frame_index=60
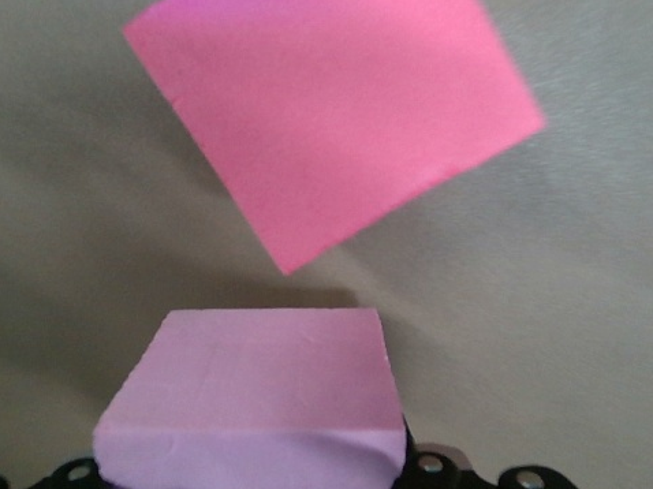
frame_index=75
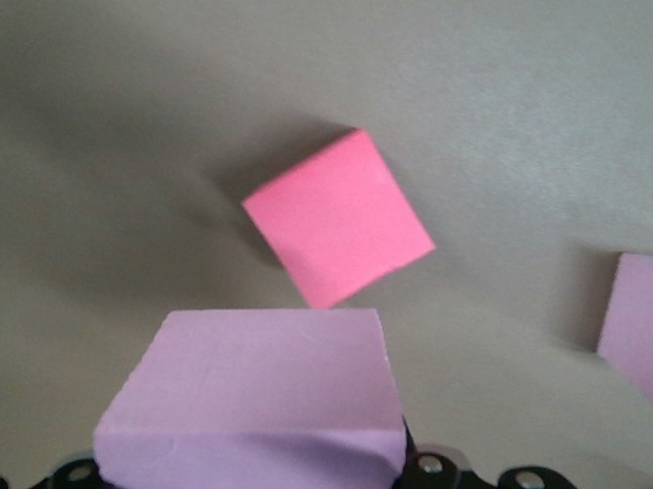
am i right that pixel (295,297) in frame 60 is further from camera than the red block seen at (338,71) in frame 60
Yes
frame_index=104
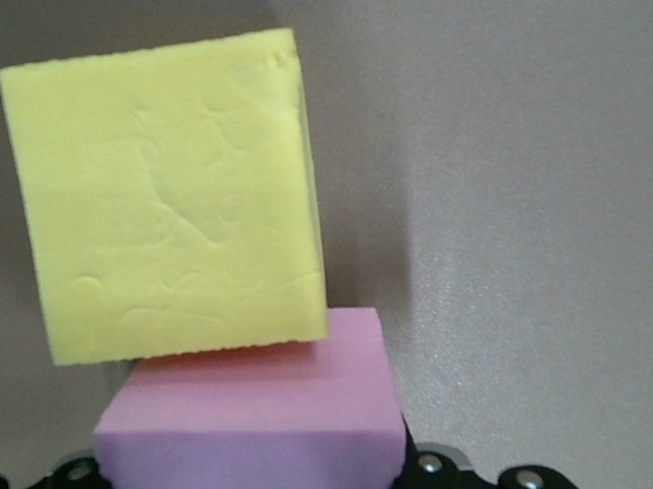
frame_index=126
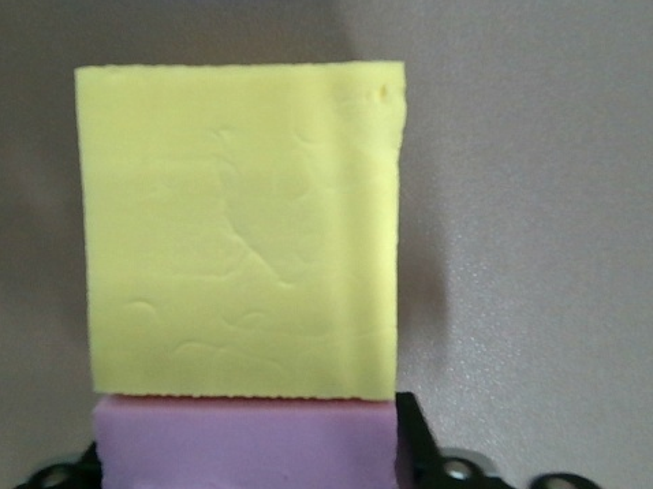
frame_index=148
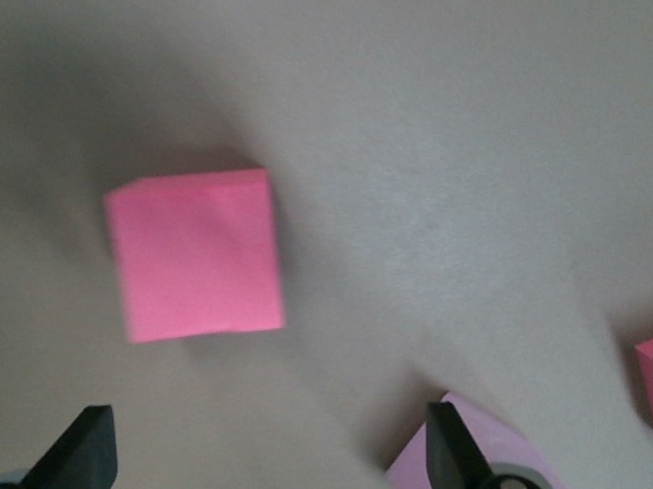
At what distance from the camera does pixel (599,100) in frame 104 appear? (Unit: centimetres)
16.3
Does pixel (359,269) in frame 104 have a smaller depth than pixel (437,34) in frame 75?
Yes
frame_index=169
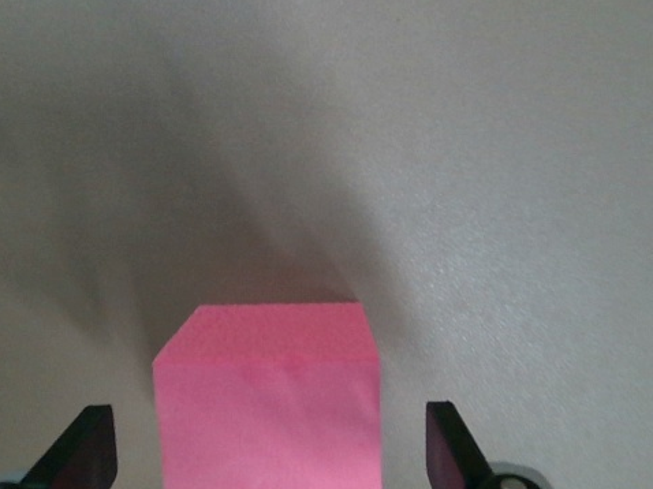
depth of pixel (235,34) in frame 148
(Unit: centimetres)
23.5
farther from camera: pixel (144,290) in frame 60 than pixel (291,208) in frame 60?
Yes
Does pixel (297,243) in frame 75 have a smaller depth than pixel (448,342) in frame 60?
No
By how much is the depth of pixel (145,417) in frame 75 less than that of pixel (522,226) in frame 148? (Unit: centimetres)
16.9
